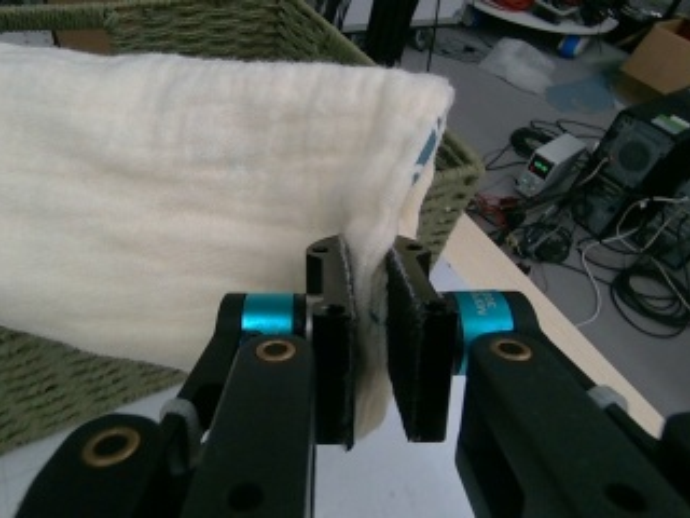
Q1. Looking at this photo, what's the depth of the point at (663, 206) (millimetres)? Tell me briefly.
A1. From the lens, the point at (663, 206) is about 1398 millimetres away.

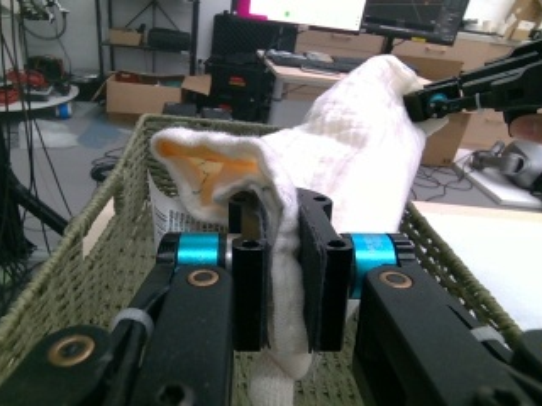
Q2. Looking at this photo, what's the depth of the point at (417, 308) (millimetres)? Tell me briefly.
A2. From the lens, the point at (417, 308) is about 63 millimetres away.

